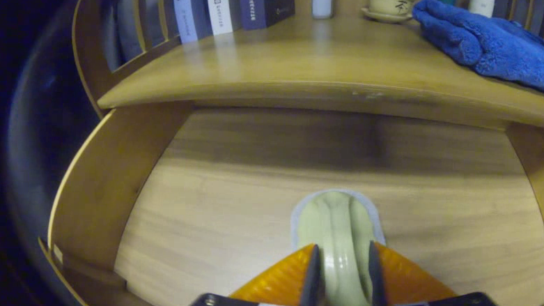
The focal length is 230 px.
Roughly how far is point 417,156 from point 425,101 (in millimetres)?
128

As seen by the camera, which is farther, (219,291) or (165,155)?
(165,155)

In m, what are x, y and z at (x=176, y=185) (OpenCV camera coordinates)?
(-0.116, 0.041, 0.252)

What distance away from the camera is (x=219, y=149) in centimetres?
27.8

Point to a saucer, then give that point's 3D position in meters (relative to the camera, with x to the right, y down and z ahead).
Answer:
[386, 18], at (0.139, -0.225, 0.240)

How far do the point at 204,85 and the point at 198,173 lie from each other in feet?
0.456

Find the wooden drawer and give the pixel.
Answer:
[104,181]

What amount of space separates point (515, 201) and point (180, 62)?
400 millimetres

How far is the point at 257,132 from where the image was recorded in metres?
0.284

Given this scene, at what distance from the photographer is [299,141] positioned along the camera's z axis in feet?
0.845

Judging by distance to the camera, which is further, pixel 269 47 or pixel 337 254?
pixel 269 47

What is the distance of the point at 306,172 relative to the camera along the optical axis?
22.4cm

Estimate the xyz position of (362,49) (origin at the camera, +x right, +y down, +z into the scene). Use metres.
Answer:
(0.067, -0.100, 0.159)

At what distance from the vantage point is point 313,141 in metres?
0.253

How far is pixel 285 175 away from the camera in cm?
22.7

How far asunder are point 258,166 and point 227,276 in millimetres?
131

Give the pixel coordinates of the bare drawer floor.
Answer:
[230, 195]

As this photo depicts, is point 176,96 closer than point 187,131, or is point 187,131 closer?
point 176,96

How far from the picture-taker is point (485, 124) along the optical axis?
202 millimetres

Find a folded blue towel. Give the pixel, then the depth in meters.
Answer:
[494,45], 0.087 meters

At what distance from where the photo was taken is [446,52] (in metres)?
0.142

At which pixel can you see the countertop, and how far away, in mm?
(327, 63), 142 mm
